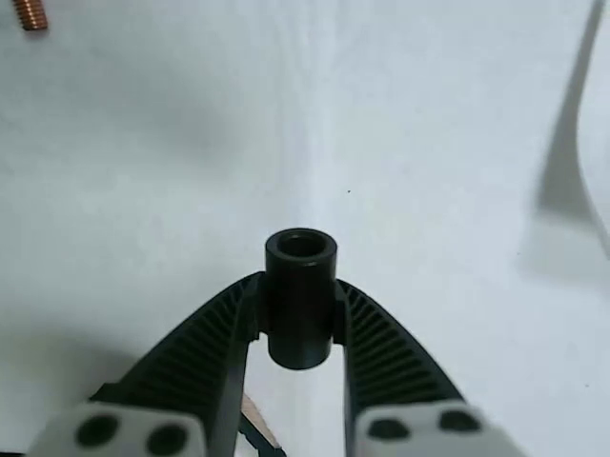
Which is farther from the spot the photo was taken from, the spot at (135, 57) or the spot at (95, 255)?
spot at (95, 255)
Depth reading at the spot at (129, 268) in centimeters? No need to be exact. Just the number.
21
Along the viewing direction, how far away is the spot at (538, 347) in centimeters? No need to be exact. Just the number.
23
